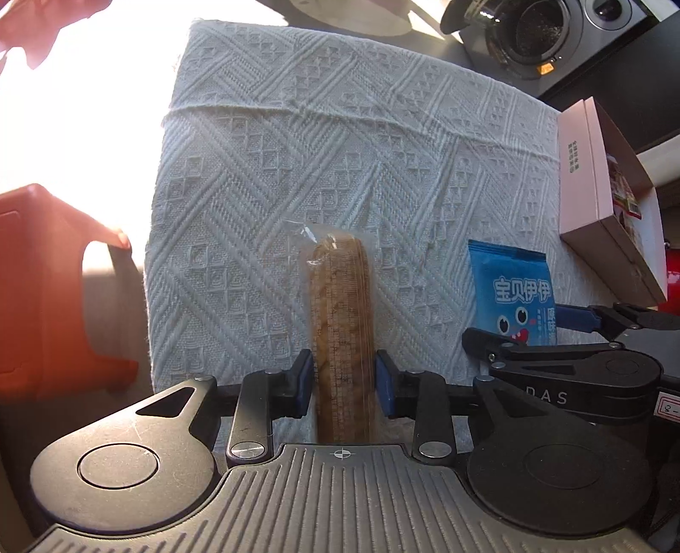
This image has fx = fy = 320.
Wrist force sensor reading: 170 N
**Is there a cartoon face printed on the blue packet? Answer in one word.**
Yes

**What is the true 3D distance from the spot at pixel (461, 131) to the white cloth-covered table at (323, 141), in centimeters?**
12.7 centimeters

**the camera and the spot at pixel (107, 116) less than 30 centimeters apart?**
no

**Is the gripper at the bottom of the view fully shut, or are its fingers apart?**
Its fingers are apart, with a long brown packaged item between them.

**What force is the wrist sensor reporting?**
The wrist sensor is reporting 170 N.

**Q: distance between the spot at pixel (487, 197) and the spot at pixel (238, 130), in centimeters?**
19.2 centimeters

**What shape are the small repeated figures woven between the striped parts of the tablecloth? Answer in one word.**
Diamonds

